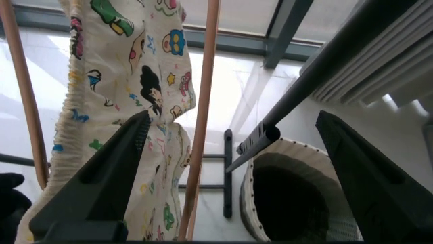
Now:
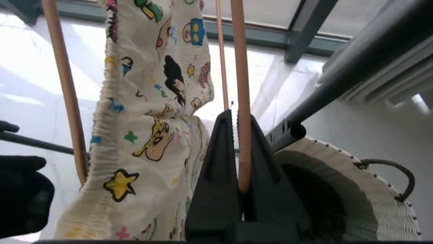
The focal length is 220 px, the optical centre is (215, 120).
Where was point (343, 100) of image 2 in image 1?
[320, 102]
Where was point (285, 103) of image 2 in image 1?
[266, 107]
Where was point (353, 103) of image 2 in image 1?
[330, 104]
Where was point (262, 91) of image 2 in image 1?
[243, 96]
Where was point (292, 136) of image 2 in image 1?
[268, 138]
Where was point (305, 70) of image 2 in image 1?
[284, 75]
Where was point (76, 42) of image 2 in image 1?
[54, 53]
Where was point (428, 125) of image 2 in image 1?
[398, 123]
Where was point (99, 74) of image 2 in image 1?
hidden
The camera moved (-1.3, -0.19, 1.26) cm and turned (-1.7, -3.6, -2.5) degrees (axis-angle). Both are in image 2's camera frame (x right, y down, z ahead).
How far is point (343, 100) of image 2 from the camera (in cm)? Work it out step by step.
In image 1: (320, 102)
Lens distortion: small
Corrected for the turn = (320, 102) rotated by (1.7, 3.6, 2.5) degrees = (339, 100)
Shift in x = 339 - 343 = -4 px, too small to triangulate
Depth by eye ~ 109.3 cm
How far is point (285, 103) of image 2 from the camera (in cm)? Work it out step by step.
In image 1: (266, 107)
Lens distortion: small
Corrected for the turn = (266, 107) rotated by (1.7, 3.6, 2.5) degrees = (282, 103)
Shift in x = 282 - 285 = -3 px, too small to triangulate
Depth by eye ~ 105.3 cm
